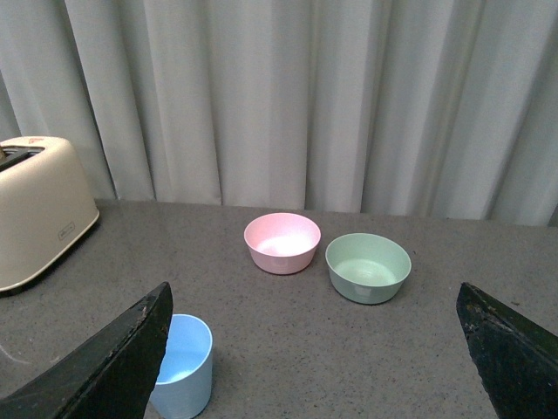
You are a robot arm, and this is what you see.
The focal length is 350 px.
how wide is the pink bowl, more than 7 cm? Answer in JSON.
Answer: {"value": true}
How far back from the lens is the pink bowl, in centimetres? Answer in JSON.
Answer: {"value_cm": 59.7}
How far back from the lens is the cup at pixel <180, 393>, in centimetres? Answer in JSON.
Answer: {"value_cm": 30.3}
